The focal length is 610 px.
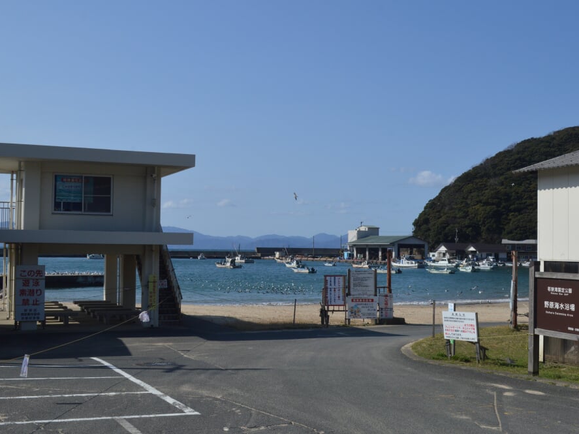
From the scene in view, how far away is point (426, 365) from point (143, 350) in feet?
25.1

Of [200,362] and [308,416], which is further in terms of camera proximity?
[200,362]

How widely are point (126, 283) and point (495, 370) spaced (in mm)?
20120

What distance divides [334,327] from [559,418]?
51.9 feet

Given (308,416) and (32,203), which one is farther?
(32,203)

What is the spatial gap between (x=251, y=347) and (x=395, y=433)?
9812 mm

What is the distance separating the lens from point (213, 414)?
9.45 metres

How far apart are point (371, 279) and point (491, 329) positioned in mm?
5746

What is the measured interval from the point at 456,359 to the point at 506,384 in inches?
116

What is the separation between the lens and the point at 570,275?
12603mm

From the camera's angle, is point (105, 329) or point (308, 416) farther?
point (105, 329)

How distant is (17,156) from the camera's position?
20723mm

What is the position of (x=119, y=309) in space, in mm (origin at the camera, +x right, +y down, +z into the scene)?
(-7146, 3891, 25701)

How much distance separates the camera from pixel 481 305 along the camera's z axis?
159ft

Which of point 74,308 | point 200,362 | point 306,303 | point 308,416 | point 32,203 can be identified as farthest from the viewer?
point 306,303

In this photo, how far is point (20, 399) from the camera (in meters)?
10.3

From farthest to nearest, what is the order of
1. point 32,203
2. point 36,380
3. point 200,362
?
point 32,203
point 200,362
point 36,380

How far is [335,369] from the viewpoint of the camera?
14.0 meters

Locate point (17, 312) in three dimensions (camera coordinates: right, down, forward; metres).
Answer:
(-9.22, 3.26, 20.86)

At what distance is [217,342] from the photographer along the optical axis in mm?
19124

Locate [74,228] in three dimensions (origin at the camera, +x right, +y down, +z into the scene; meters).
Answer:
(-7.86, 0.43, 22.39)

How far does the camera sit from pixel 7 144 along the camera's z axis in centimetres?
2040

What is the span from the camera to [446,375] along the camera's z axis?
13.2 m
